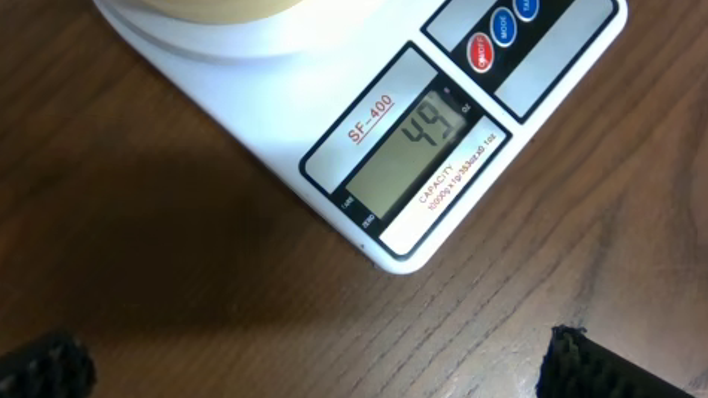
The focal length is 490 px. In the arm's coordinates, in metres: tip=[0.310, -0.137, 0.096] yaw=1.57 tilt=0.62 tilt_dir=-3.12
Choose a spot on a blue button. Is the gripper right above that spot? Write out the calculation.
Blue button: pixel (526, 3)
Where the gripper would land: (321, 319)
Offset right in the picture: about 0.081 m
Offset up in the picture: about 0.124 m
Picture right, in the arm's axes = (cos(yaw), sin(yaw)) = (cos(1.57), sin(1.57)) = (0.001, 1.000)
Picture up, in the arm's axes = (-sin(yaw), cos(yaw)) = (-1.000, 0.001)
Move = offset right * picture right + offset up * picture up = 0.081 * (0.001, 1.000) + 0.124 * (-1.000, 0.001) = (-0.124, 0.081) m
New position = tip + move = (0.310, -0.137) + (-0.124, 0.081) = (0.186, -0.056) m
Length of the move = sqrt((-0.124)^2 + 0.081^2) = 0.148 m
Lined up (within 0.02 m)? 0.148 >= 0.02, so no
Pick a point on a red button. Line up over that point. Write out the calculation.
Red button: pixel (480, 43)
Where the gripper would land: (321, 319)
Offset right in the picture: about 0.061 m
Offset up in the picture: about 0.106 m
Picture right, in the arm's axes = (cos(yaw), sin(yaw)) = (cos(1.57), sin(1.57)) = (0.001, 1.000)
Picture up, in the arm's axes = (-sin(yaw), cos(yaw)) = (-1.000, 0.001)
Move = offset right * picture right + offset up * picture up = 0.061 * (0.001, 1.000) + 0.106 * (-1.000, 0.001) = (-0.106, 0.061) m
New position = tip + move = (0.310, -0.137) + (-0.106, 0.061) = (0.204, -0.076) m
Length of the move = sqrt((-0.106)^2 + 0.061^2) = 0.122 m
Lined up to begin with (within 0.02 m)? 0.122 >= 0.02, so no
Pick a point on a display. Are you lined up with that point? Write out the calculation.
Display: pixel (432, 124)
Where the gripper would land: (321, 319)
Offset right in the picture: about 0.041 m
Offset up in the picture: about 0.073 m
Picture right, in the arm's axes = (cos(yaw), sin(yaw)) = (cos(1.57), sin(1.57)) = (0.001, 1.000)
Picture up, in the arm's axes = (-sin(yaw), cos(yaw)) = (-1.000, 0.001)
Move = offset right * picture right + offset up * picture up = 0.041 * (0.001, 1.000) + 0.073 * (-1.000, 0.001) = (-0.073, 0.041) m
New position = tip + move = (0.310, -0.137) + (-0.073, 0.041) = (0.237, -0.096) m
Length of the move = sqrt((-0.073)^2 + 0.041^2) = 0.084 m
Lined up (within 0.02 m)? 0.084 >= 0.02, so no
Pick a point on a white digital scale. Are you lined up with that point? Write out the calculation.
White digital scale: pixel (386, 88)
Where the gripper would land: (321, 319)
Offset right in the picture: about 0.024 m
Offset up in the picture: about 0.086 m
Picture right, in the arm's axes = (cos(yaw), sin(yaw)) = (cos(1.57), sin(1.57)) = (0.001, 1.000)
Picture up, in the arm's axes = (-sin(yaw), cos(yaw)) = (-1.000, 0.001)
Move = offset right * picture right + offset up * picture up = 0.024 * (0.001, 1.000) + 0.086 * (-1.000, 0.001) = (-0.086, 0.024) m
New position = tip + move = (0.310, -0.137) + (-0.086, 0.024) = (0.224, -0.113) m
Length of the move = sqrt((-0.086)^2 + 0.024^2) = 0.089 m
Lined up (within 0.02 m)? 0.089 >= 0.02, so no
